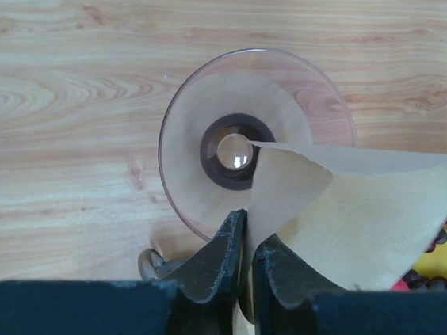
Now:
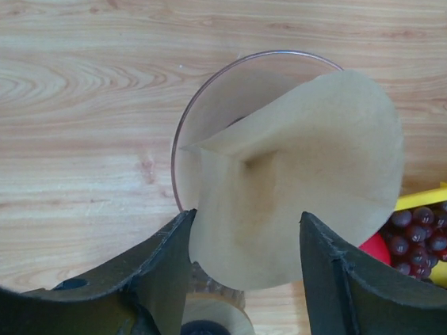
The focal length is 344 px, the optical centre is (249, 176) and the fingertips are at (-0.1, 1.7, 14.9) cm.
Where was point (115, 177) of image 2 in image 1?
[105, 184]
